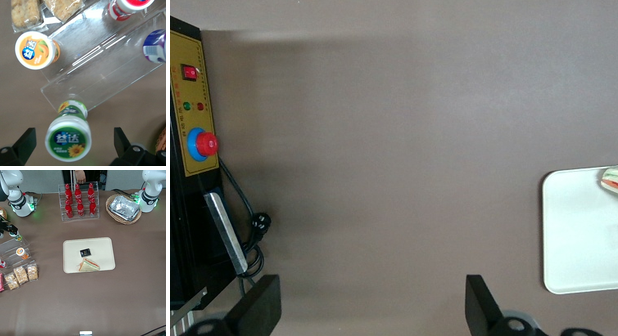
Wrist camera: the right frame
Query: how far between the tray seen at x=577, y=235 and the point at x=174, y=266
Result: 69.1cm
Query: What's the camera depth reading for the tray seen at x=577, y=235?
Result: 61.3cm
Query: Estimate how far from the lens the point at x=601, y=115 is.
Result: 57.7cm
